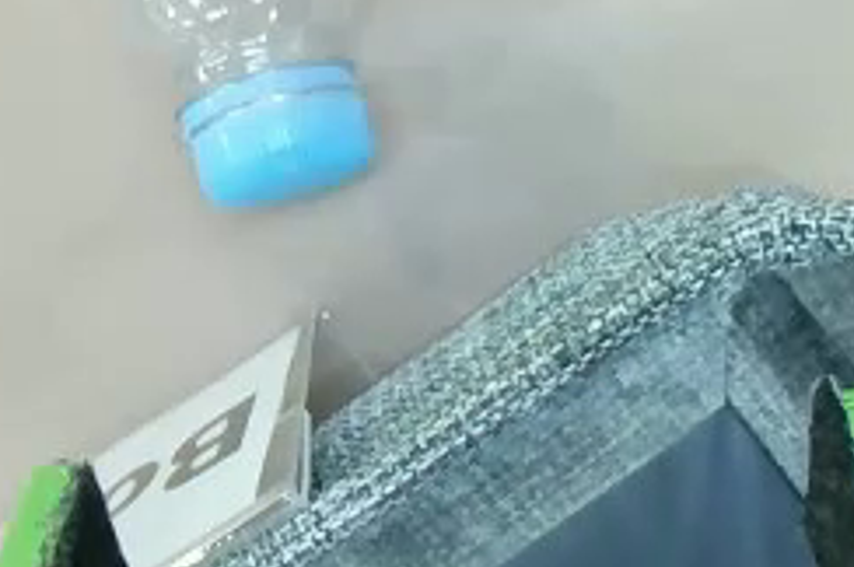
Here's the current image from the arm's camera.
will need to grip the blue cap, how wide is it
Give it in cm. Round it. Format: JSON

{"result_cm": 3}

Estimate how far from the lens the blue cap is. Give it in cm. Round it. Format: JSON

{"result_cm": 22}

